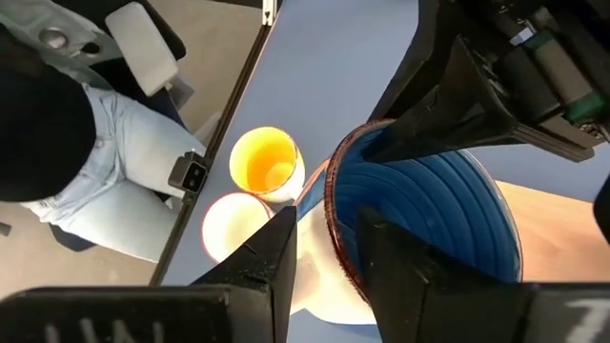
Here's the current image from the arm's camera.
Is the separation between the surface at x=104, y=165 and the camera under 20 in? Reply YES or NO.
NO.
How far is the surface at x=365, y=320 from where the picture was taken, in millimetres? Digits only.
86
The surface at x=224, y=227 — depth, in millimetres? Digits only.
369
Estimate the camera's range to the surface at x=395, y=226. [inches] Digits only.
3.5
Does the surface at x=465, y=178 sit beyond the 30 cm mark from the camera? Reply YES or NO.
NO.
